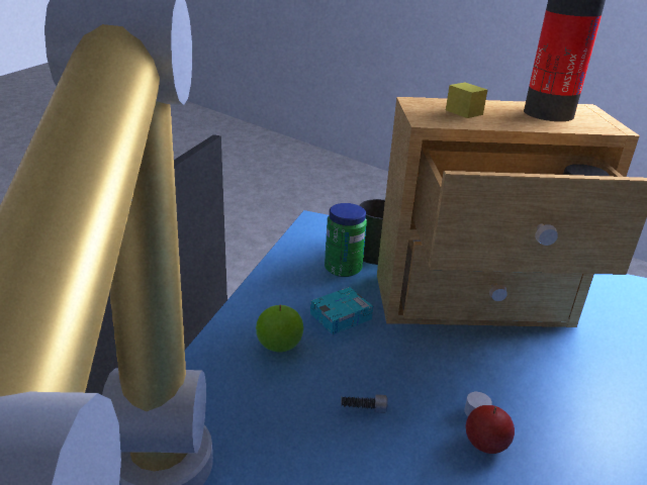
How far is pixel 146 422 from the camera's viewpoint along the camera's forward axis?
0.637 m

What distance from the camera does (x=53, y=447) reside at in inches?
8.59

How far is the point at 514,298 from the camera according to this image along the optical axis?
973mm

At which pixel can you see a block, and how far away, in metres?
[466, 100], 0.877 metres

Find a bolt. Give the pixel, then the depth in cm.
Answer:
(367, 402), 81.9 cm

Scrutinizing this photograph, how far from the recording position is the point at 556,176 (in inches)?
29.72

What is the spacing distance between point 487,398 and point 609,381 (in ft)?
0.726

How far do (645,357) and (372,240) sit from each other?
50.3 cm

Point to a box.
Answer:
(341, 310)

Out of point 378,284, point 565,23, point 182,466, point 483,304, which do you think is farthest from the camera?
point 378,284

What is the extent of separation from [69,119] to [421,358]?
2.253 ft

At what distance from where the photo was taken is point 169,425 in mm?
638

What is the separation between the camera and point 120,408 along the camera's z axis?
63.9cm

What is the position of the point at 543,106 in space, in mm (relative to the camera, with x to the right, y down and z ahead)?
(330, -204, 888)

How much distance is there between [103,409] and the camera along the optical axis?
0.868 ft

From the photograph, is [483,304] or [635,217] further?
[483,304]

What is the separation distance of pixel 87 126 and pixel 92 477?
22.2 centimetres

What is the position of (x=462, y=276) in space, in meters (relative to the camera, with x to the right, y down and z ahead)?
(0.223, 0.054, 0.948)

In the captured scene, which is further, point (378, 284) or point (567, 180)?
point (378, 284)

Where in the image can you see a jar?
(345, 239)

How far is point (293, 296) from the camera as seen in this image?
41.75 inches
